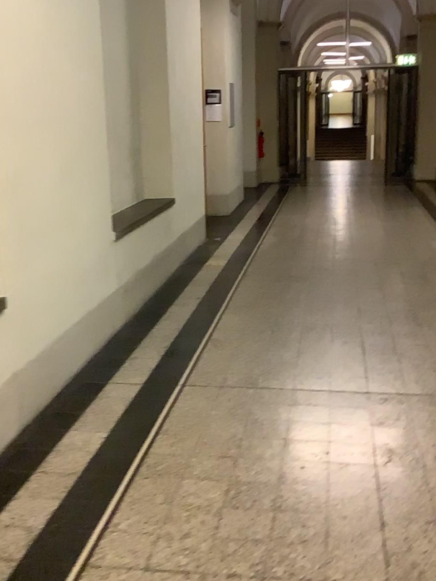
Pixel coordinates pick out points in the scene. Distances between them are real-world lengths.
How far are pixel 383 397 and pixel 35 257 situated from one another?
195 centimetres

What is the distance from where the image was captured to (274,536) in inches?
105

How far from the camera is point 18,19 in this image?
11.1 feet

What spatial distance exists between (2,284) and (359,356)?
222 cm

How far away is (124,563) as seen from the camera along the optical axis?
253 centimetres

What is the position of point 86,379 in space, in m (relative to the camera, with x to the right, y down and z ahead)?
(-0.75, 0.51, 4.22)

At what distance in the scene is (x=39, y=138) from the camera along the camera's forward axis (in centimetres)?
369

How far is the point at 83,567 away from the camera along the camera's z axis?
251cm

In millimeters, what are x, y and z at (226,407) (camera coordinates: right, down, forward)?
(44, 601, 3778)

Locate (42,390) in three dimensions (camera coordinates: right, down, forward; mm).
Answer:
(-930, 527, 3894)

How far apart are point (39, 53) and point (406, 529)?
110 inches

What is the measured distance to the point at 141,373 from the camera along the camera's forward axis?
14.1 ft

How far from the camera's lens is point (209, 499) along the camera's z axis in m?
2.92

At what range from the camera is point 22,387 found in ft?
11.8

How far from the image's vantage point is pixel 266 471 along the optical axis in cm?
312
